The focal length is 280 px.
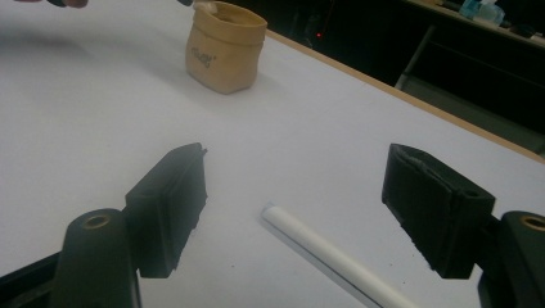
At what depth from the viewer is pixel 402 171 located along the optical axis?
0.09 meters

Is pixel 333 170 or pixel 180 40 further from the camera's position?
pixel 180 40

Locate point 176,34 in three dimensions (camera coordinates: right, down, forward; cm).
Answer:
(-14.3, -18.0, 41.8)

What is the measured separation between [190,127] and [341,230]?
15.5cm

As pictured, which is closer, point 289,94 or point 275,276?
point 275,276

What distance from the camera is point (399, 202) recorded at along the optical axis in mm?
90

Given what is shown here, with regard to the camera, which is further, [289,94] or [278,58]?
[278,58]

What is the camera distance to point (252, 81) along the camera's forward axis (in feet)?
1.08

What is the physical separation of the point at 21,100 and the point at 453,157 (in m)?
0.43

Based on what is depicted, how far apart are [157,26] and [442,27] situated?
937 mm

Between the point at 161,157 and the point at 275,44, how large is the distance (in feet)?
1.14

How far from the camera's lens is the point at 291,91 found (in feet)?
1.17

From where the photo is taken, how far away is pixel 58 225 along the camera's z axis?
0.512 ft

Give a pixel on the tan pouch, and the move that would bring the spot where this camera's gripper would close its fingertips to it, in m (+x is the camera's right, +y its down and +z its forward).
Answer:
(225,45), offset (-0.055, -0.114, 0.164)

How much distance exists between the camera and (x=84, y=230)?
0.06m

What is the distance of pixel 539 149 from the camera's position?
134.1cm

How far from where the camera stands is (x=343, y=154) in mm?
278

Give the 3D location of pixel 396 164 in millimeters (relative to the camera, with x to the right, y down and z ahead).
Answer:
(40, 4, 90)
